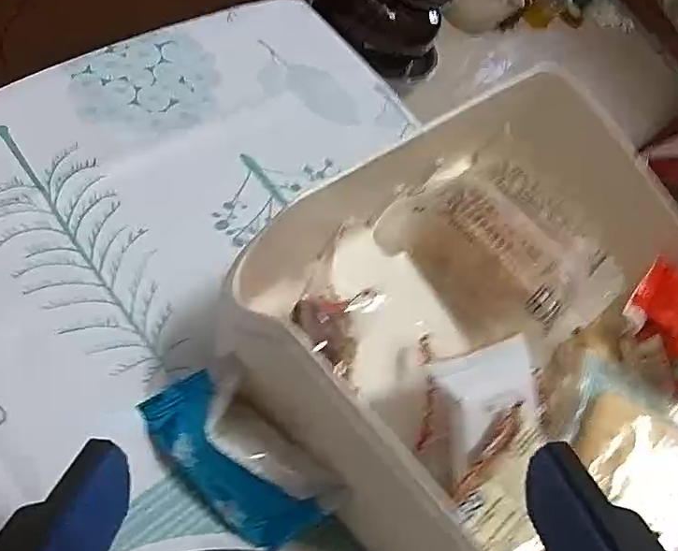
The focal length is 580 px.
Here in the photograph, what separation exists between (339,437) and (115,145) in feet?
0.59

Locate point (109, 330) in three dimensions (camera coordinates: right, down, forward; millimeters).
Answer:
(-95, 22, 225)

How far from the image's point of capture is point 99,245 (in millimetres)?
238

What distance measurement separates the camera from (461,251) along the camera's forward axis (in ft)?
0.93

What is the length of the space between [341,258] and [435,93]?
52.51 inches

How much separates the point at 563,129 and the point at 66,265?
276mm

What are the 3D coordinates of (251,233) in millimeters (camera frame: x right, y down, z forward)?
(-42, -20, 273)

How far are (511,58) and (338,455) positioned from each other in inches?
73.86

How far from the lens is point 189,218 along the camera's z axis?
26.3 cm

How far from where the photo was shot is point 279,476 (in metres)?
0.19

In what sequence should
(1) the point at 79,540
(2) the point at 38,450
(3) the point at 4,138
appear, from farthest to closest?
(3) the point at 4,138
(2) the point at 38,450
(1) the point at 79,540

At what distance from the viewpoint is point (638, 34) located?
8.448 ft

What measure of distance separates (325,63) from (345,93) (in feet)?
0.09

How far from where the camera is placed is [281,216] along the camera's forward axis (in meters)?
0.18

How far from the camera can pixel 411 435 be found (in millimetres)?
257

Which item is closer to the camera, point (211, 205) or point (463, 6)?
point (211, 205)

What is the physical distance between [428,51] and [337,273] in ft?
3.99

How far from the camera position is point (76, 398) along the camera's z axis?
0.21 meters

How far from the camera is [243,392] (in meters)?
0.20

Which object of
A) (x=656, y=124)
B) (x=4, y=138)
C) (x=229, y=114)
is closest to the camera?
(x=4, y=138)

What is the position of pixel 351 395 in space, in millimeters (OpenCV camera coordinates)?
(3, 33, 158)

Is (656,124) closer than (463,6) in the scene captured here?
No

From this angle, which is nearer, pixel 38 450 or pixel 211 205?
pixel 38 450
